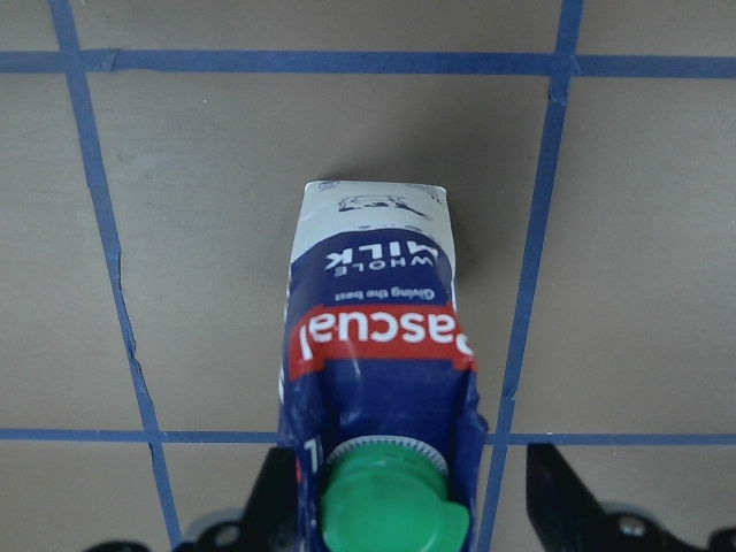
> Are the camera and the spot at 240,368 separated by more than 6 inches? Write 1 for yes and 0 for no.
1
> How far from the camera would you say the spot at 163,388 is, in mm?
Approximately 345 millimetres
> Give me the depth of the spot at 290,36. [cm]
Approximately 25 centimetres
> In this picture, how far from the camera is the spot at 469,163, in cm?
Approximately 28 centimetres
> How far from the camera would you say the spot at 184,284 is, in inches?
Approximately 12 inches
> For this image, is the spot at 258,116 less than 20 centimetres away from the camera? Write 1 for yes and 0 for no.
0
